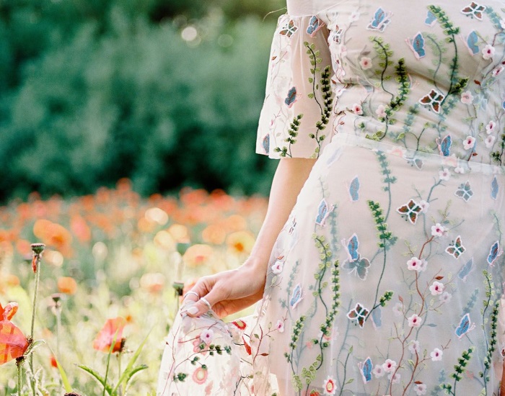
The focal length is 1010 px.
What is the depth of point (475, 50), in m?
1.524
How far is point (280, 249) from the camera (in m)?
1.632
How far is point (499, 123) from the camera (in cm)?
156.4
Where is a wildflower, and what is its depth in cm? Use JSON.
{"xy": [110, 336], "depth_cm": 192.2}
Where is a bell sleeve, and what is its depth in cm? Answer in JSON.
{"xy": [296, 91], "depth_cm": 172.5}
